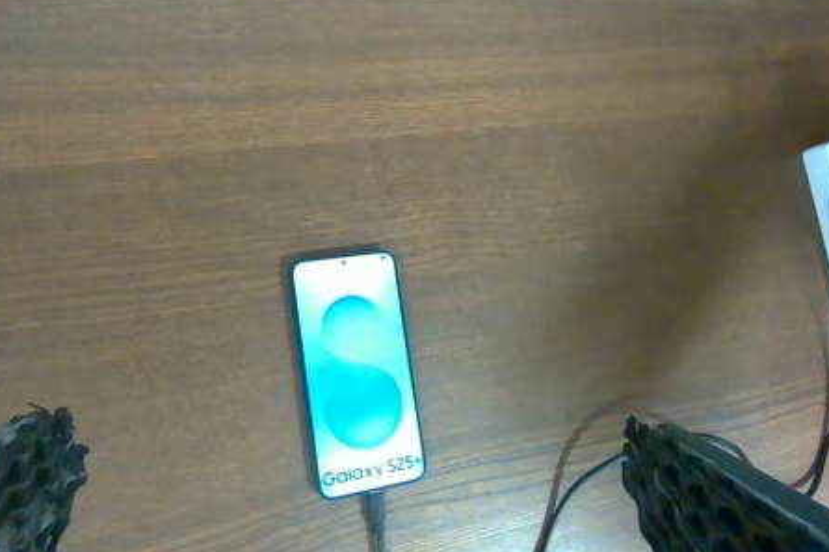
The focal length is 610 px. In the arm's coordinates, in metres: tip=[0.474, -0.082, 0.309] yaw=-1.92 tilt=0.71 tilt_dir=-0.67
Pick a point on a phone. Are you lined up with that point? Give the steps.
Phone: pixel (350, 318)
Where the gripper would land, going straight down: (236, 388)
Error right in the image ≈ 0.073 m
Error up in the image ≈ 0.047 m
Image right, in the arm's axes = (cos(yaw), sin(yaw)) = (cos(-1.92), sin(-1.92)) = (-0.342, -0.940)
Image up, in the arm's axes = (-sin(yaw), cos(yaw)) = (0.940, -0.342)
Move = error right · image right + error up · image up = 0.073 · (-0.342, -0.940) + 0.047 · (0.940, -0.342) = (0.019, -0.085) m
Goal = tip + move = (0.474, -0.082) + (0.019, -0.085) = (0.493, -0.167) m
Length of the move = √(0.019² + (-0.085)²) = 0.087 m
Lined up (within 0.02 m)? 0.087 ≥ 0.02, so no
